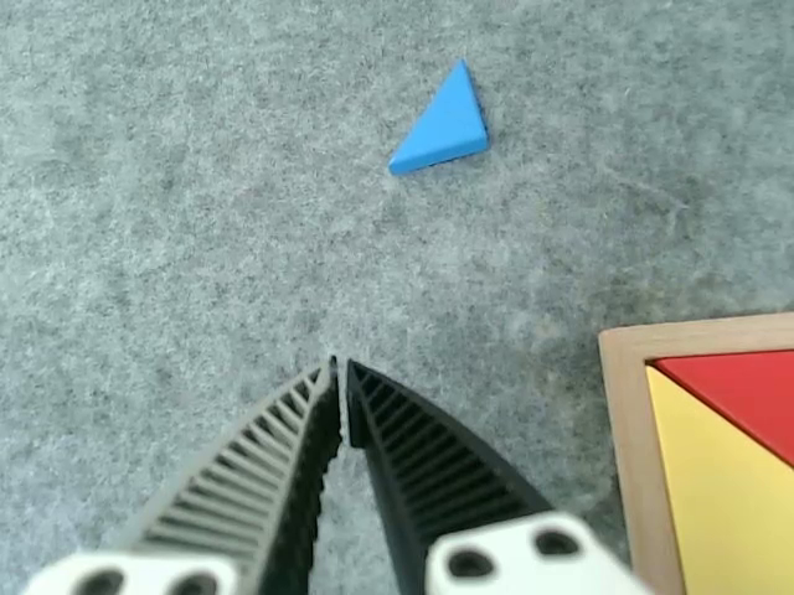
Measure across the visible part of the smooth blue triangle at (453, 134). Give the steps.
Real size ≈ 2.3 cm
Opposite edges: (423, 113), (478, 151)
Size in the image = √((478 - 423)² + (151 - 113)²) = 67 px
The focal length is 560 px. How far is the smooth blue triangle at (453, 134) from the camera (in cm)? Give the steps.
Depth = focal length · real size / size in the image = 560 · 2.3 / 67 = 19.2 cm
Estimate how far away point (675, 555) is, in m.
0.141
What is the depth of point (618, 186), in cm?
17.0
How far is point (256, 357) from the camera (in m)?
0.180
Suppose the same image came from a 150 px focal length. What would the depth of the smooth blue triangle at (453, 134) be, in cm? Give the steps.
Depth = focal length · real size / size in the image = 150 · 2.3 / 67 = 5.1 cm
